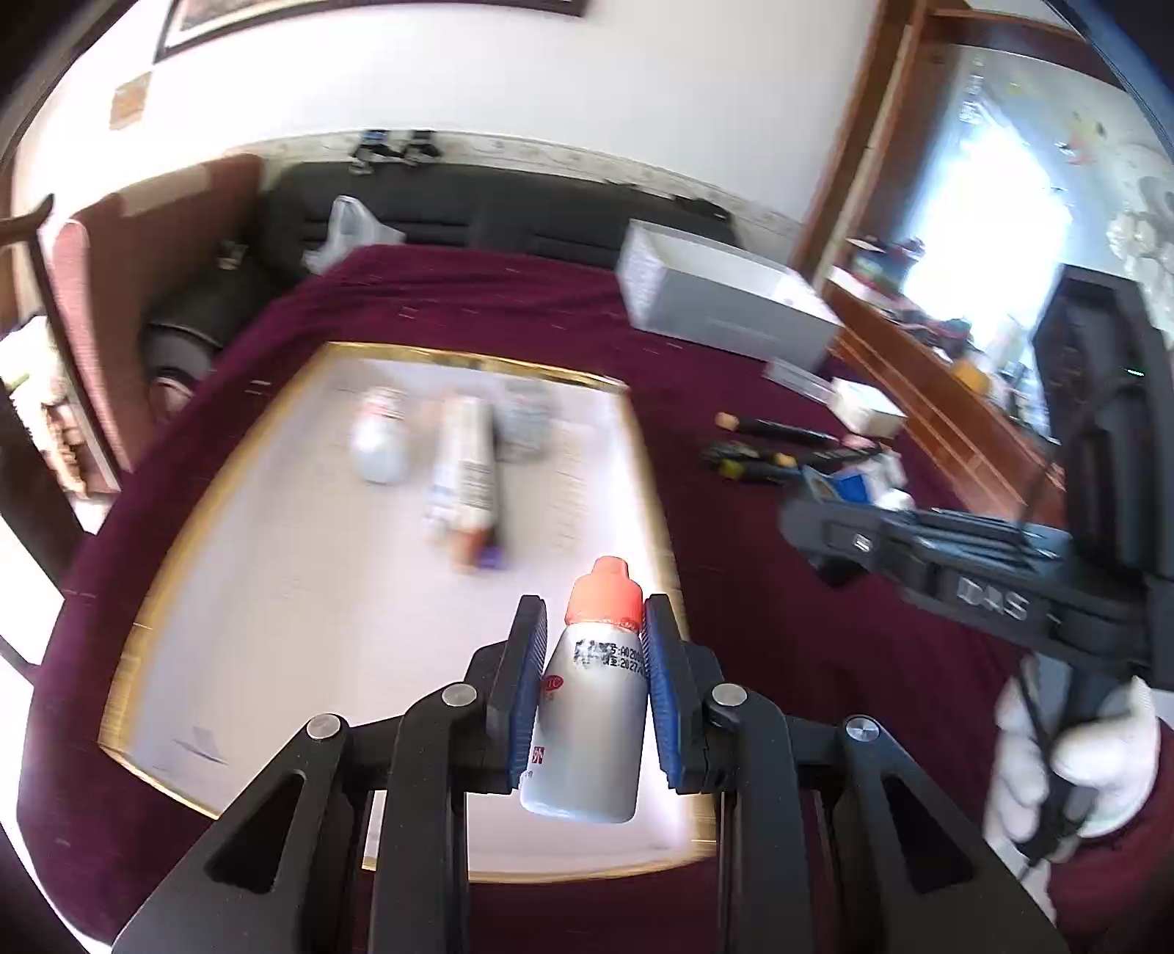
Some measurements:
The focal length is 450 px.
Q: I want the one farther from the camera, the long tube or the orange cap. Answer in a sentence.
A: The long tube is further away.
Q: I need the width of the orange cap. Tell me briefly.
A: Looks like 0.018 m.
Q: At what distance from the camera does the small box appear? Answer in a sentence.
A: I'd say 0.279 m.
